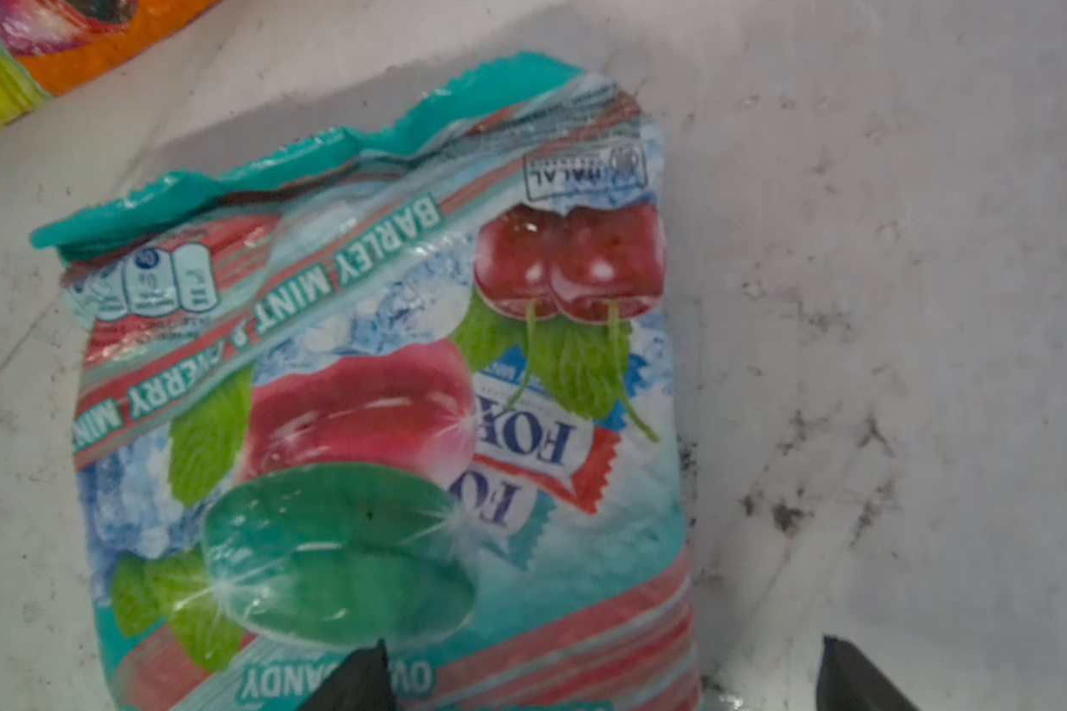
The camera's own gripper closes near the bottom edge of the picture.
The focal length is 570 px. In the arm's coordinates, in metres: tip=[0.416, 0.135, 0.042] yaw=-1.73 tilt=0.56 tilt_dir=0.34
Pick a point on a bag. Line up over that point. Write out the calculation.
Bag: at (374, 428)
Where the gripper would land: (589, 673)
Offset right in the image ≈ -0.040 m
Offset up in the image ≈ 0.036 m
Image right, in the arm's axes = (cos(yaw), sin(yaw)) = (cos(-1.73), sin(-1.73)) = (-0.159, -0.987)
Image up, in the arm's axes = (-sin(yaw), cos(yaw)) = (0.987, -0.159)
Move = offset right × image right + offset up × image up = -0.040 × (-0.159, -0.987) + 0.036 × (0.987, -0.159) = (0.042, 0.034) m
Goal = tip + move = (0.416, 0.135) + (0.042, 0.034) = (0.458, 0.169) m
Distance to move = √(0.042² + 0.034²) = 0.054 m
Lined up before the move (within 0.02 m)? 0.054 ≥ 0.02, so no
